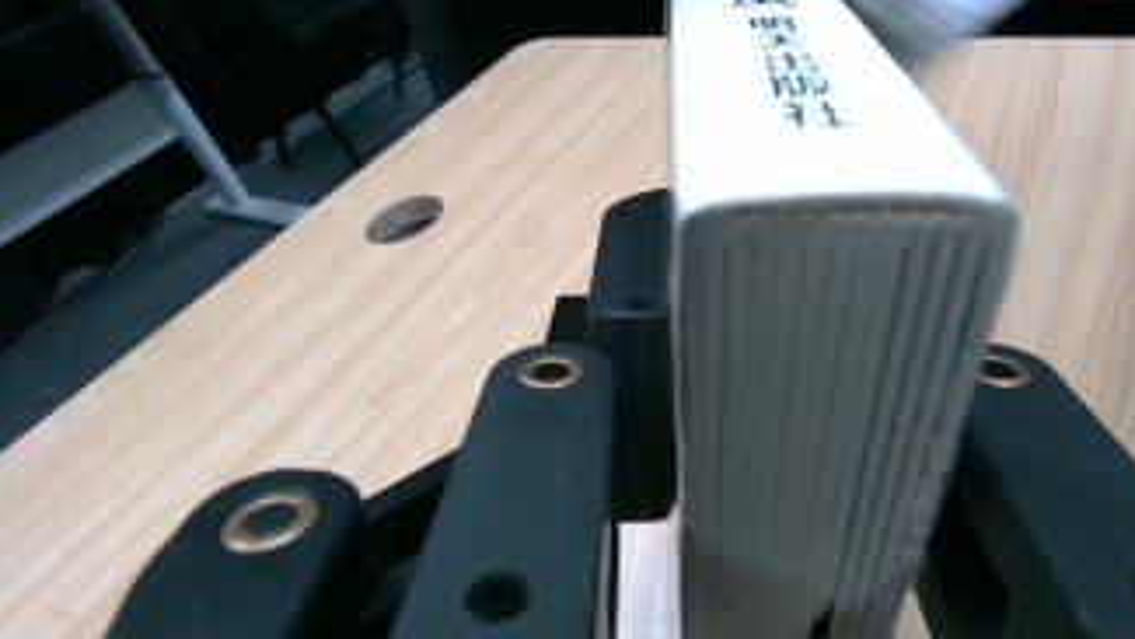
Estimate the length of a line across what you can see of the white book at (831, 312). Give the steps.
Real size ≈ 2.2 cm
Endpoints: (675, 315), (992, 310)
Size in pixels = √((992 - 675)² + (315 - 310)²) = 317 px
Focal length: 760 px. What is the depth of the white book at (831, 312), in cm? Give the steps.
Depth = focal length · real size / size in pixels = 760 · 2.2 / 317 = 5.3 cm
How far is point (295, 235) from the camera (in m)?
0.477
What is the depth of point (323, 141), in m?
2.153
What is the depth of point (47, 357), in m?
1.583
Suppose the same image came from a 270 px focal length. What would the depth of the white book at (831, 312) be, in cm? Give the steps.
Depth = focal length · real size / size in pixels = 270 · 2.2 / 317 = 1.9 cm
